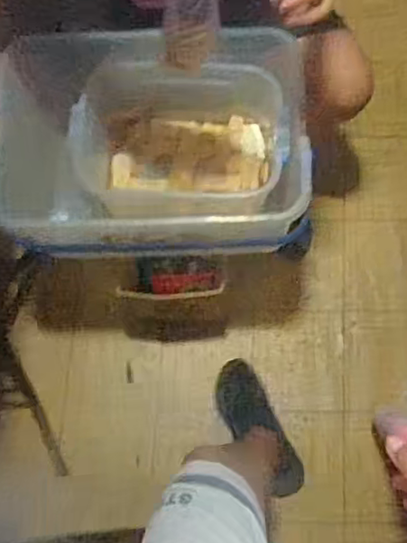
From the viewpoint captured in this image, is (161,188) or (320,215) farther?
(320,215)

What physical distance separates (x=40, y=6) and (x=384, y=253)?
0.882m

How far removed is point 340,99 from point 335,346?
57.4 cm

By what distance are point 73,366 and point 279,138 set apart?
694 millimetres

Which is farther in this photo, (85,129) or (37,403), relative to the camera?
(37,403)

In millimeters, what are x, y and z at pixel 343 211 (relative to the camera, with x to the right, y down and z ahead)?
(325, -140, 1402)

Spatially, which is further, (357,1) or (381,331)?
(357,1)

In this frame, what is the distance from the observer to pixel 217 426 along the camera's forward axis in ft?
4.322

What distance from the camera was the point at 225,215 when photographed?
1086 mm

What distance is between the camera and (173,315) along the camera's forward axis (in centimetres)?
137.7

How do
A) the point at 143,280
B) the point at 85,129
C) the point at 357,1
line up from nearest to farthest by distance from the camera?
the point at 85,129 → the point at 143,280 → the point at 357,1

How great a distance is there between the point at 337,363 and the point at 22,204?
2.421ft

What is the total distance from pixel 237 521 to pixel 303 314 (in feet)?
2.281

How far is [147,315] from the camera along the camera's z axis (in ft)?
4.532

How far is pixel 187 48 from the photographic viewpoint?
2.630 ft

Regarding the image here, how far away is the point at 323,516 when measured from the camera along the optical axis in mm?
1285

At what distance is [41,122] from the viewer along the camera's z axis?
1.052 m

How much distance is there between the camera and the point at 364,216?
1.399 metres

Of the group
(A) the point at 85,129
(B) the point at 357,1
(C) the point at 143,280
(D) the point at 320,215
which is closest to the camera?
(A) the point at 85,129

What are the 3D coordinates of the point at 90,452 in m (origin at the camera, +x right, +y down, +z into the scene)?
(-0.238, 0.382, 1.317)

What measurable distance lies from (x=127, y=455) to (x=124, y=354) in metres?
0.214

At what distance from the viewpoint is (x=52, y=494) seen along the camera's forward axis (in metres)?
1.282

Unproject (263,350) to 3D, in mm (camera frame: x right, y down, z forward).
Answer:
(133, 175, 1360)
